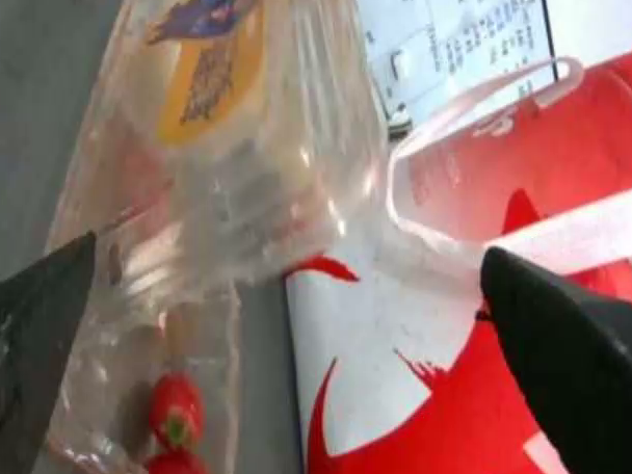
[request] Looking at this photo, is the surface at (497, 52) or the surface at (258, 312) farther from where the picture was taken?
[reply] The surface at (497, 52) is further away.
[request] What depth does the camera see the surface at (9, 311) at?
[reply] It's about 82 millimetres away.
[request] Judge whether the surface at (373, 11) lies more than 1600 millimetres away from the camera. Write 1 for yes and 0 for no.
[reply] 1
